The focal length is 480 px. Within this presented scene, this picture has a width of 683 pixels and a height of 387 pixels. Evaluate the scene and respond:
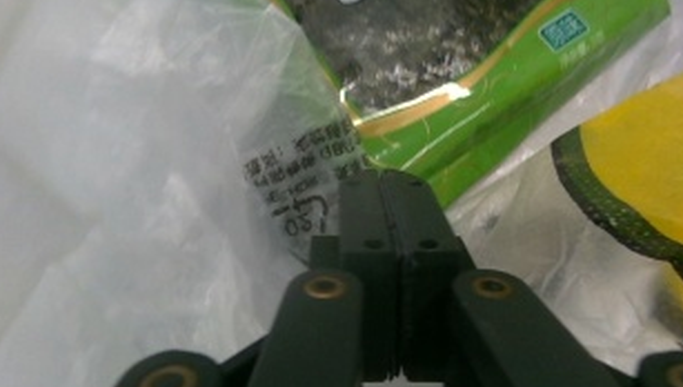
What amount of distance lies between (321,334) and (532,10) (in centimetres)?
10.4

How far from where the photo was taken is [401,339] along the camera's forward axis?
8.1 centimetres

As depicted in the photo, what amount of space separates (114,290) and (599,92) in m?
0.151

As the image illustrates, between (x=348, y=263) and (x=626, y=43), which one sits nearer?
(x=348, y=263)

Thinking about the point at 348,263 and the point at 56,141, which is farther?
the point at 56,141

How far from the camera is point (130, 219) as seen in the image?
0.418 feet

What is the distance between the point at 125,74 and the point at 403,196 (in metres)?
0.089

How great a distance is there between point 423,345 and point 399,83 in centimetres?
6.3

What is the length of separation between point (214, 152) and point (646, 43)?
0.139 m

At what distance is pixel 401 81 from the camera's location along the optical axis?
0.116 meters

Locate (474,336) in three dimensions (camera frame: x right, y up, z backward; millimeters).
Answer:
(17, -19, -63)

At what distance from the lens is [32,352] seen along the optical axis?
0.117 meters

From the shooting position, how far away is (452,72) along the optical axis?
4.65 inches

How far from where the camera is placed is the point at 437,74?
0.118 metres

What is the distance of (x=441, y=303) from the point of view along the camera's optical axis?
0.076m

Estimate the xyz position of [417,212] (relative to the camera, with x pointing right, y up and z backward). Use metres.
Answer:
(0.013, -0.003, -0.087)

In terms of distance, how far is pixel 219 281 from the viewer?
127mm

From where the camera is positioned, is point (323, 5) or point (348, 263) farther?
point (323, 5)

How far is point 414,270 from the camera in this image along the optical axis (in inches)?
2.92

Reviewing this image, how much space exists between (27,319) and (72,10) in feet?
0.274

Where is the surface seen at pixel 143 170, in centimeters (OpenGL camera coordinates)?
(-5.4, 0.6, -13.0)
